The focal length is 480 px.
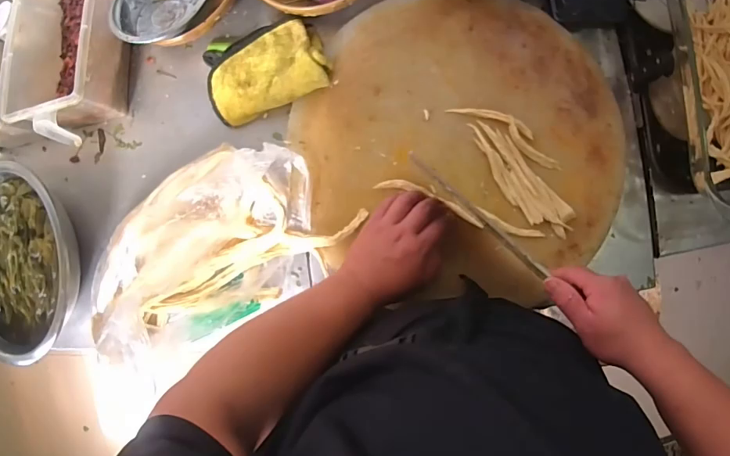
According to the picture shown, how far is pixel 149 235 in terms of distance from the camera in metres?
0.546

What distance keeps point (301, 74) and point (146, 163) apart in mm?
260

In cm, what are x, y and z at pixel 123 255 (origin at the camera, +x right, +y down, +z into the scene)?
(-31.1, 3.6, 56.3)

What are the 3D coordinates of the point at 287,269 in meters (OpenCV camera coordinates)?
(-0.099, 0.053, 0.605)

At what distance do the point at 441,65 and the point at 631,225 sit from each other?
331 mm

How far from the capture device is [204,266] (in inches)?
23.25

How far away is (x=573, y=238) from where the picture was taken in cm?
56.0

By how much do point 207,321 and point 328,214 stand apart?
20.1 centimetres

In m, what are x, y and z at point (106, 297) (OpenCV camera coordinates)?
(-0.352, 0.094, 0.580)

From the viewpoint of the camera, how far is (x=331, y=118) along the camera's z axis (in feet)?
1.921

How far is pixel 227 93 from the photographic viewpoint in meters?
0.581

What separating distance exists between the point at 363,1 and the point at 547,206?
14.32 inches

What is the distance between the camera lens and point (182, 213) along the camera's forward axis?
1.677ft

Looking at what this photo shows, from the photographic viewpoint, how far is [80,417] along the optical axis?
135.0cm

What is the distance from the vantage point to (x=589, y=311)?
0.407 metres

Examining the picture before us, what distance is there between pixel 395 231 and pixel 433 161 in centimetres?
11.5

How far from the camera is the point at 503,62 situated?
567 millimetres

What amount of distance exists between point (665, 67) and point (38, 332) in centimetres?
91.1
